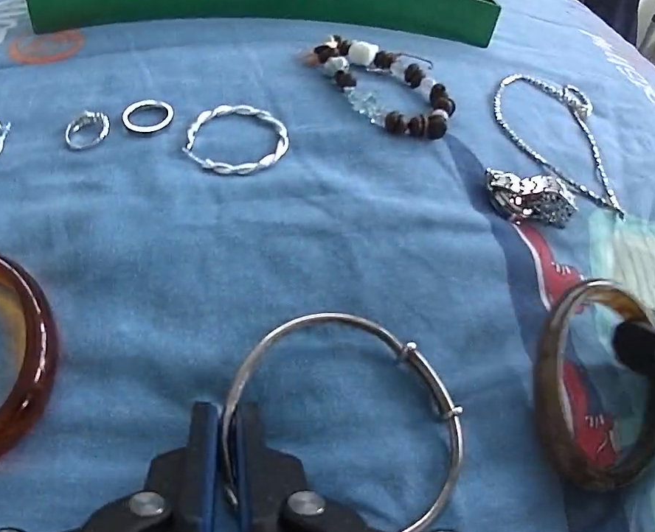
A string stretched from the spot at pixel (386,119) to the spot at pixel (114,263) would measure one hundred twenty-six millimetres.
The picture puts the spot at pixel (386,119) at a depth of one hundred eighty-eight millimetres.
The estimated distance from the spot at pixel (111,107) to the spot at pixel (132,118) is fourteen millimetres.
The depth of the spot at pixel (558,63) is three hundred five millimetres.
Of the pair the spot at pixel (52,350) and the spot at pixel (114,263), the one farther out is the spot at pixel (114,263).
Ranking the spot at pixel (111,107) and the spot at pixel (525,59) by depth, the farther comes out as the spot at pixel (525,59).
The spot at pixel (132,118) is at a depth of one hundred seventy-three millimetres.
